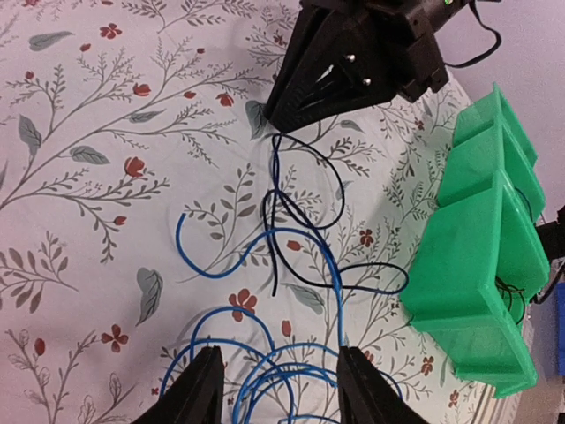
sensor-to-blue coils at (340, 309) distance (centimetres)	17.9
farther target (the spot at (232, 101), the spot at (149, 245))	spot at (232, 101)
the spot at (295, 356) z distance from camera (centimetres)	15.7
camera depth of the spot at (332, 91) (centimetres)	18.7
